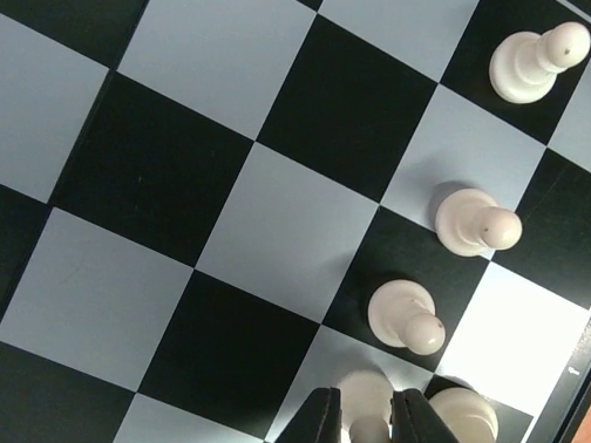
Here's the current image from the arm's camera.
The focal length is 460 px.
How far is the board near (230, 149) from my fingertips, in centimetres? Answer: 6.5 centimetres
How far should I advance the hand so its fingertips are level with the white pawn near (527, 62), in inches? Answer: 1.5 inches
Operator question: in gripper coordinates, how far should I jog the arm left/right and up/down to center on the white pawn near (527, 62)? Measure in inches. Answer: right: 1.4 inches; up: 2.6 inches
